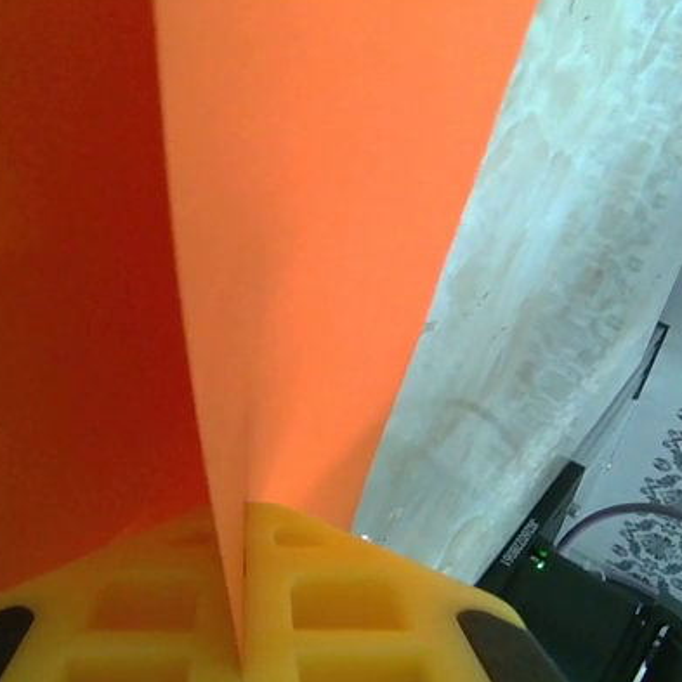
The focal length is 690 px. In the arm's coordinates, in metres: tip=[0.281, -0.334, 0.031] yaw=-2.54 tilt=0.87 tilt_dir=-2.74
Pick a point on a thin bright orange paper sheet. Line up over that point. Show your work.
Thin bright orange paper sheet: pixel (238, 141)
Spot straight below the gripper: (190, 495)
Offset right in the image ≈ 0.010 m
Offset up in the image ≈ 0.051 m
Image right, in the arm's axes = (cos(yaw), sin(yaw)) = (cos(-2.54), sin(-2.54)) = (-0.824, -0.566)
Image up, in the arm's axes = (-sin(yaw), cos(yaw)) = (0.566, -0.824)
Move = offset right · image right + offset up · image up = 0.010 · (-0.824, -0.566) + 0.051 · (0.566, -0.824) = (0.021, -0.048) m
New position = tip + move = (0.281, -0.334) + (0.021, -0.048) = (0.302, -0.382) m
Distance to move = √(0.021² + (-0.048)²) = 0.052 m
Already lined up (within 0.02 m)? 0.052 ≥ 0.02, so no
